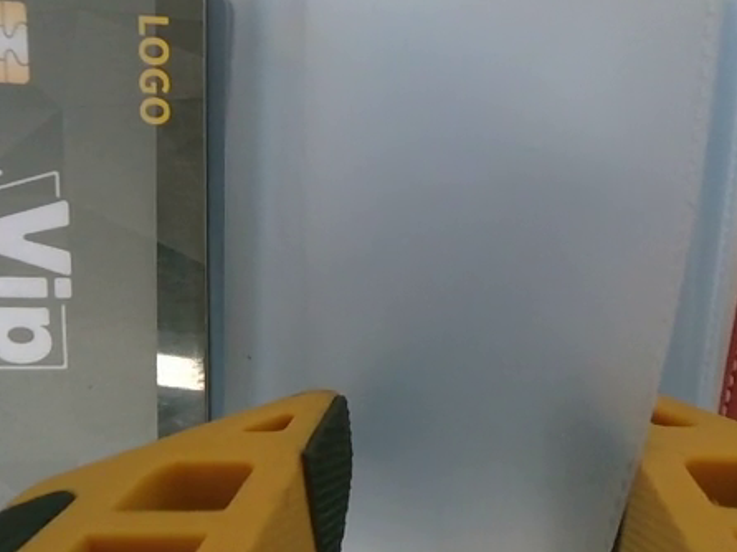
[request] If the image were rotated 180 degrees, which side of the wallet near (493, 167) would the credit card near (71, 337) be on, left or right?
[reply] Right
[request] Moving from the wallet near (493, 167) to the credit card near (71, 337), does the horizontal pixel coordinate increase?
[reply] No
